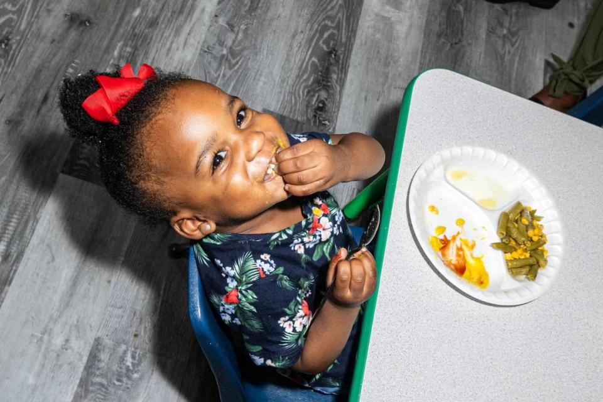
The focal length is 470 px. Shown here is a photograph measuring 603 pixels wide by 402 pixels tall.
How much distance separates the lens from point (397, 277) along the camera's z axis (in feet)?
2.66

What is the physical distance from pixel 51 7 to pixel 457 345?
1.88 m

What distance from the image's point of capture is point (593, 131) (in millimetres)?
979

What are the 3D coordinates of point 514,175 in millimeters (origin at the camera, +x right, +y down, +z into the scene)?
(411, -49, 913)

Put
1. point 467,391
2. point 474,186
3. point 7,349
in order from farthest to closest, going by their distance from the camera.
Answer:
point 7,349 > point 474,186 > point 467,391

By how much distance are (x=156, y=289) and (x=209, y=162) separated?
876 mm

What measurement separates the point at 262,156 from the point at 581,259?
2.04 ft

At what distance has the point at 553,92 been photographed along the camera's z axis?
1.76 metres

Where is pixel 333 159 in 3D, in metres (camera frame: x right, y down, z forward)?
(0.06, -0.08, 0.88)

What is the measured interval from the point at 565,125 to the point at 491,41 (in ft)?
3.94

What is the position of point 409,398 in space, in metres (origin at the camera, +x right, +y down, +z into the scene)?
(0.17, 0.31, 0.75)

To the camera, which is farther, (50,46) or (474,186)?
(50,46)

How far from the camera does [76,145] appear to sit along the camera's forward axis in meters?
1.63

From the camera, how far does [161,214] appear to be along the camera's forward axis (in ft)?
2.69

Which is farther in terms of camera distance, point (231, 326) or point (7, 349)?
point (7, 349)

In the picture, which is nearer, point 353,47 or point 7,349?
point 7,349

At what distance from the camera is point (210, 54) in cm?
183

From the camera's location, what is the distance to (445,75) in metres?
0.97

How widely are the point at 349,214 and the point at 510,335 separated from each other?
0.60 m

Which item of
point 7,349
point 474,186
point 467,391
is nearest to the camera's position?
point 467,391

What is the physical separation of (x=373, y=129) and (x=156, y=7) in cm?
99

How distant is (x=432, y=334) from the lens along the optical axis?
79cm

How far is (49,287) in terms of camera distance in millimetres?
1474
